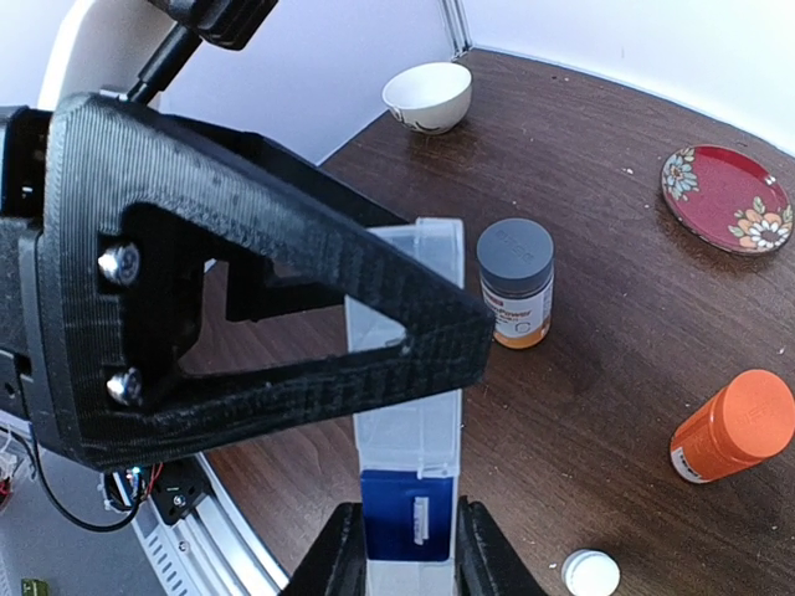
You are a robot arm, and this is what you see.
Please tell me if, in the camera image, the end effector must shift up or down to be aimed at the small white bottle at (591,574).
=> down
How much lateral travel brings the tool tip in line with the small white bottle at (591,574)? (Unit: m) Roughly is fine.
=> right by 0.11 m
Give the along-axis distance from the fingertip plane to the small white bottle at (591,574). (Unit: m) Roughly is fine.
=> 0.05 m
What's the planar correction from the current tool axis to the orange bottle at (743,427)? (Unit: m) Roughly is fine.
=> right by 0.18 m; down by 0.05 m
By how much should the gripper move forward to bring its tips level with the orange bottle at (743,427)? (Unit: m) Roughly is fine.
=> 0.06 m
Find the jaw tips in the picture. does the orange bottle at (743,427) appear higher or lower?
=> higher
